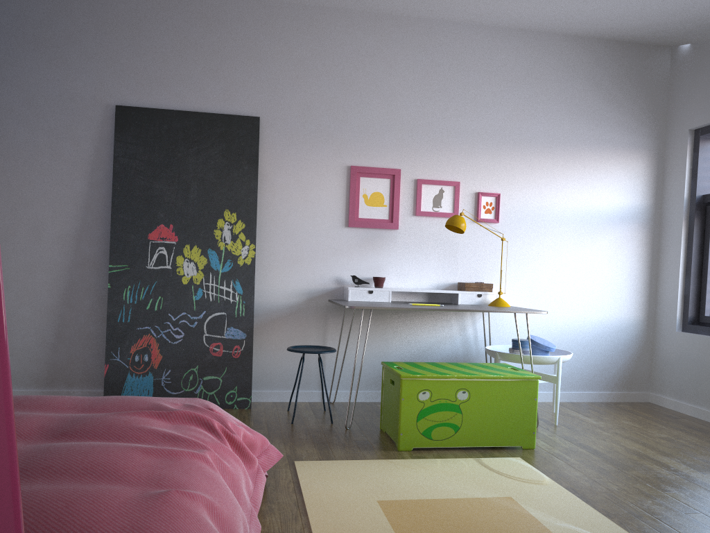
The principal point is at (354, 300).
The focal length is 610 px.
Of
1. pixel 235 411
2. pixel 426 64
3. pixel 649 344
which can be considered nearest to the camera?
pixel 235 411

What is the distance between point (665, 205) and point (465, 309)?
7.29 feet

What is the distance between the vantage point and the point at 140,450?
5.42 ft

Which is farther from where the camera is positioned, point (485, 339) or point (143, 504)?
point (485, 339)

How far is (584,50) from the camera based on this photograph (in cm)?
472

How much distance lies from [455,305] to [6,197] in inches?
122

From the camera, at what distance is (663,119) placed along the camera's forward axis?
487cm

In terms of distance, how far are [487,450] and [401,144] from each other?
90.3 inches

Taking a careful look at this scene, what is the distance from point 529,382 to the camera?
343 centimetres

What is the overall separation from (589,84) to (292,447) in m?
3.57

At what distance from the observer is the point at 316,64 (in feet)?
14.3

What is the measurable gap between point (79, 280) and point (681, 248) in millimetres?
4388

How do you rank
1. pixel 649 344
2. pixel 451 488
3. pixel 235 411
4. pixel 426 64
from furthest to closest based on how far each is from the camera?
1. pixel 649 344
2. pixel 426 64
3. pixel 235 411
4. pixel 451 488

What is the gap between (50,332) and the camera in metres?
4.15

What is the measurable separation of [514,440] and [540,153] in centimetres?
235

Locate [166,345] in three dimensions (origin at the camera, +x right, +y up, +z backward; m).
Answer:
(-1.26, -0.30, -4.10)

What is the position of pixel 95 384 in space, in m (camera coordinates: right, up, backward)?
(-1.78, -0.57, -4.22)

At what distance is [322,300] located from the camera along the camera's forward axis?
14.6 ft

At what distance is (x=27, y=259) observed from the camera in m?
4.10

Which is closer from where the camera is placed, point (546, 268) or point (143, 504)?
point (143, 504)

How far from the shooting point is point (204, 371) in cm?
414

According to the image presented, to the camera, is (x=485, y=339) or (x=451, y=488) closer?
(x=451, y=488)

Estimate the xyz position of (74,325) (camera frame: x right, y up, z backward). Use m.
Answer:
(-1.91, -0.17, -4.17)
